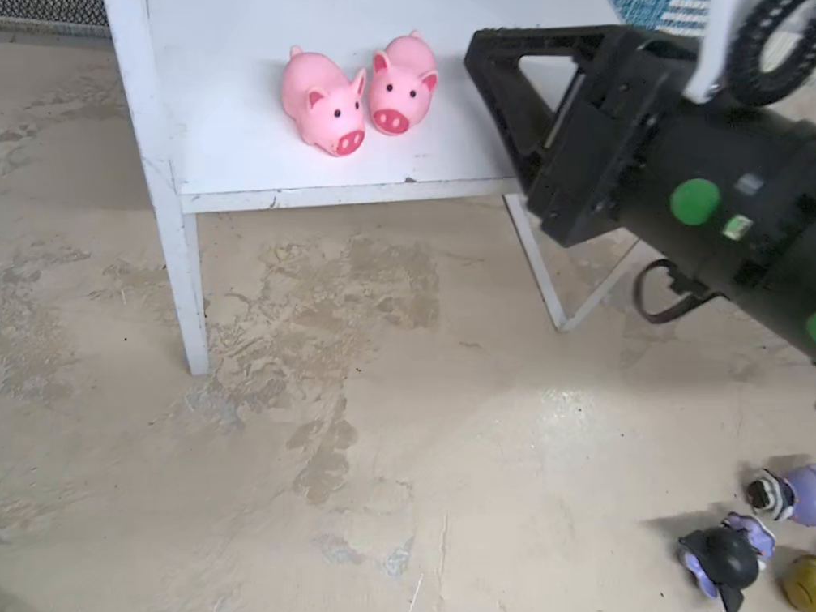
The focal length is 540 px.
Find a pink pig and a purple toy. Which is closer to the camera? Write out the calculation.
Pink pig: at (324, 94), depth ≈ 24.1 cm
Purple toy: at (800, 496), depth ≈ 37.2 cm
Compare the depths: 24.1 < 37.2
Closer: pink pig
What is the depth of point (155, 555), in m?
0.324
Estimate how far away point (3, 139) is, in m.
0.447
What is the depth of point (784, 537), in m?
0.385
